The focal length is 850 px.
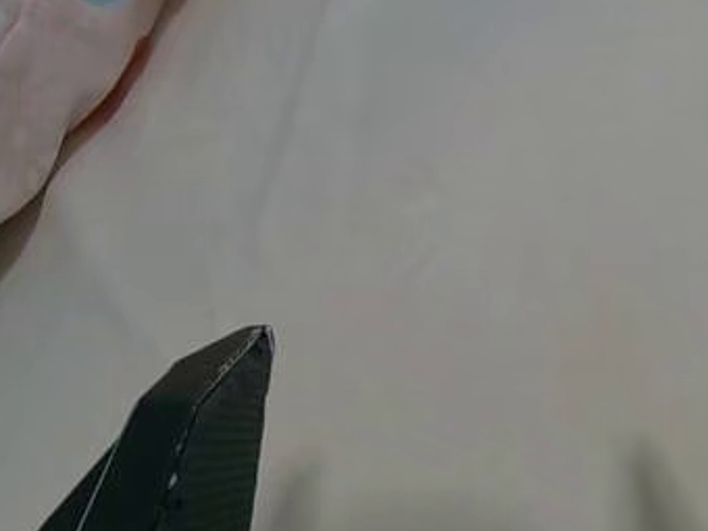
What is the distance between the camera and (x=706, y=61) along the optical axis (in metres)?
0.234

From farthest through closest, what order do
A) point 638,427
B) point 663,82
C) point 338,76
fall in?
1. point 338,76
2. point 663,82
3. point 638,427

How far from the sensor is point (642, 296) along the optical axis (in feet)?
0.639

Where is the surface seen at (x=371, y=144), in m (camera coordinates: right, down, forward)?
(0.006, -0.038, 0.263)

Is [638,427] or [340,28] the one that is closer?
[638,427]

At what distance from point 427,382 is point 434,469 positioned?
0.074ft

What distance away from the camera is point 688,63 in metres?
0.236

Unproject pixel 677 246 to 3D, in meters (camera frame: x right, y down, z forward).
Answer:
(0.080, -0.005, 0.199)

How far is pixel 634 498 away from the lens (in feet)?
0.553

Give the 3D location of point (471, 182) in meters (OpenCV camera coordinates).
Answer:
(0.034, -0.024, 0.238)

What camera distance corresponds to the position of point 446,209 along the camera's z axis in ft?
0.769

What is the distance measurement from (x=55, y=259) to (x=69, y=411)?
62 mm

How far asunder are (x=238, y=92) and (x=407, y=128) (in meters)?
0.074

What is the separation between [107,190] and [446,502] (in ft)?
0.555

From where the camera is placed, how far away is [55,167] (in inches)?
12.43

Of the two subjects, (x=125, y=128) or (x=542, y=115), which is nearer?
(x=542, y=115)

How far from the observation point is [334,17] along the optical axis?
1.029 feet

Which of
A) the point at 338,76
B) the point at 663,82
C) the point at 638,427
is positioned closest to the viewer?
the point at 638,427

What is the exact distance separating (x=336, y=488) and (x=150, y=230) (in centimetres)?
11.7

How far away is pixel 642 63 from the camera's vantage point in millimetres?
242

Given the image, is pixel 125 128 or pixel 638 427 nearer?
pixel 638 427

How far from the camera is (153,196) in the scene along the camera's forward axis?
0.932ft

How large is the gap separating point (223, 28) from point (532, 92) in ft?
0.456
